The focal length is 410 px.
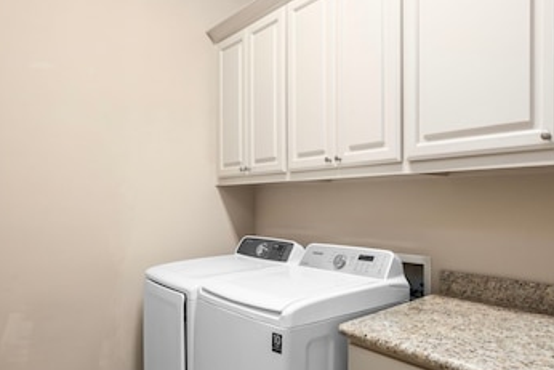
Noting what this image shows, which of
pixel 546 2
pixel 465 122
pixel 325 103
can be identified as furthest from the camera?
pixel 325 103

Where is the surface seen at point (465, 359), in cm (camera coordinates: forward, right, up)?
(92, 47, -44)

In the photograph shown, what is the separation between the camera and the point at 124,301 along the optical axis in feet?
8.04

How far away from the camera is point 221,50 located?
2693 millimetres

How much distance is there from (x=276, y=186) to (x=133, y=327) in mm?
1141

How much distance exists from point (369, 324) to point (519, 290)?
624 millimetres

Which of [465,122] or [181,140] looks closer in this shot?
[465,122]

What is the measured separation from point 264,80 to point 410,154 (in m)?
1.09

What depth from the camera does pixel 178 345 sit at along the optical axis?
183cm

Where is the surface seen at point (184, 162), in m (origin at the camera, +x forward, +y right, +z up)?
(2.66, -0.51, 0.13)

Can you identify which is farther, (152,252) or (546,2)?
(152,252)

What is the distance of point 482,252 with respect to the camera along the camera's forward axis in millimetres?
1512

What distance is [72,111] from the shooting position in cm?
235

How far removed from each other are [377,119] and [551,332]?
98 cm

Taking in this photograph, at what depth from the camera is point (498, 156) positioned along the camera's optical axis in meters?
1.17

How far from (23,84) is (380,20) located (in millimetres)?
1695

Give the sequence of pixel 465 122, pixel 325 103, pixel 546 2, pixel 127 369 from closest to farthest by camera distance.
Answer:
pixel 546 2 → pixel 465 122 → pixel 325 103 → pixel 127 369

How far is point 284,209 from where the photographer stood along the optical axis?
265cm

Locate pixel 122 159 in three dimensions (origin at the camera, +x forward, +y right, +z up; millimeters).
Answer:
(2469, -792, 130)

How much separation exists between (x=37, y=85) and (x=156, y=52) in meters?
0.61

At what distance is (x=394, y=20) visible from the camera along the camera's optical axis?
1504 millimetres

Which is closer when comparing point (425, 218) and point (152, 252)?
point (425, 218)

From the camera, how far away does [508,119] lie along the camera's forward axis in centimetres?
112
